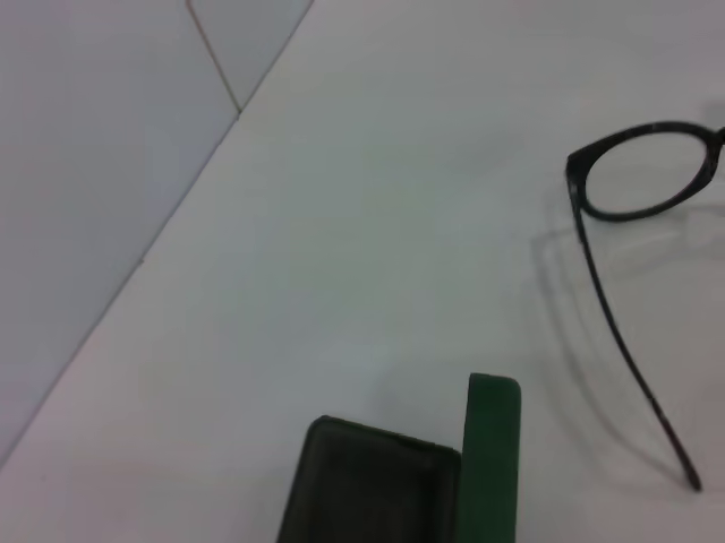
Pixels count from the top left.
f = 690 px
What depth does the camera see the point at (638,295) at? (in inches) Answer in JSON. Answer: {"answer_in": 12.3}
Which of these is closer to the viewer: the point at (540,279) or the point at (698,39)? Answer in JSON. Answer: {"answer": "point at (540,279)"}
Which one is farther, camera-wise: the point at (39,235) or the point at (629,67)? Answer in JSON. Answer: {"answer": "point at (629,67)"}
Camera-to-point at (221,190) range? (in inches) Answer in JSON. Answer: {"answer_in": 17.2}
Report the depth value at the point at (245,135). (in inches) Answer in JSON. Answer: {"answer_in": 18.4}
